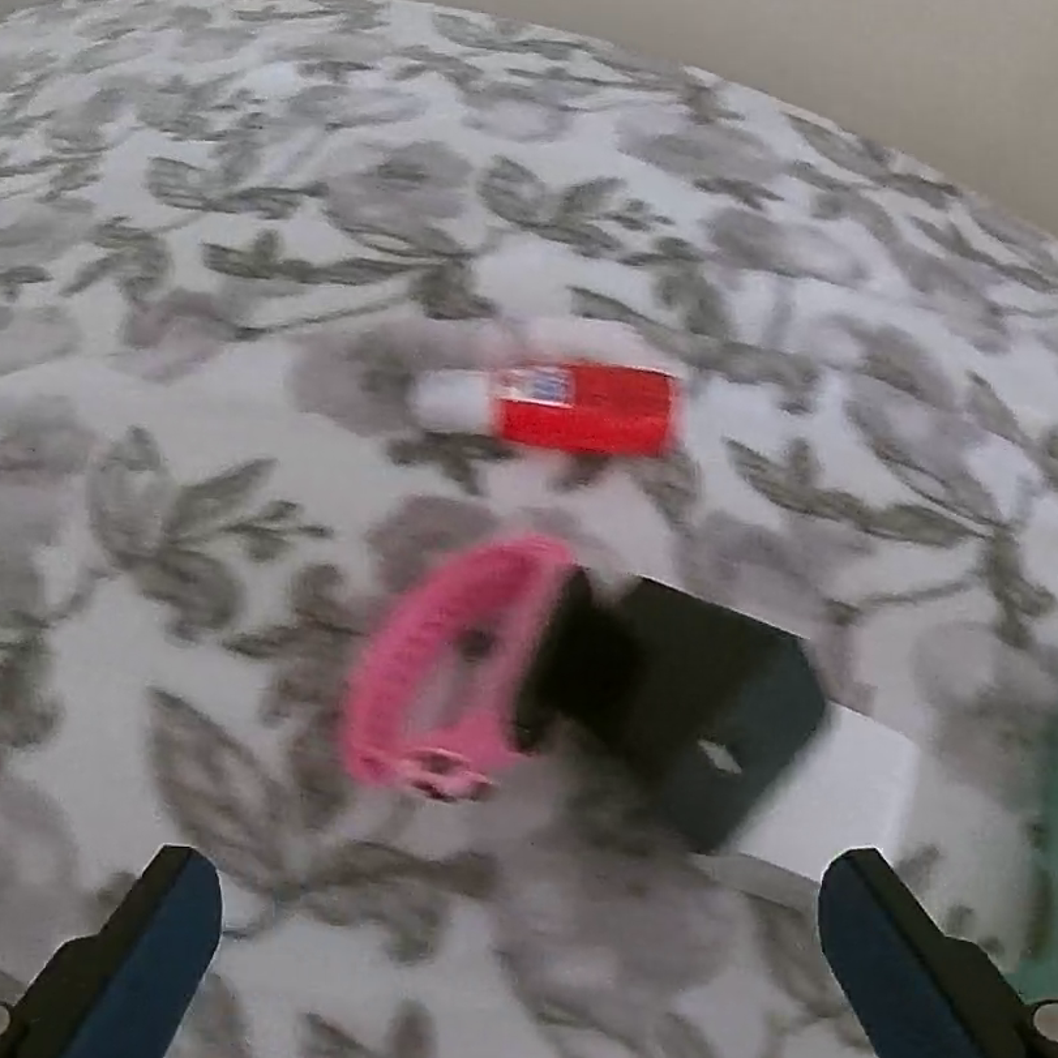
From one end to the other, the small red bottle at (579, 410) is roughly 7.3 centimeters.
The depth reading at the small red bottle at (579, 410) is 21.3 centimeters.
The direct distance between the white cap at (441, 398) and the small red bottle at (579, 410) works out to 3.9 centimeters.
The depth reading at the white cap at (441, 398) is 21.7 centimeters.
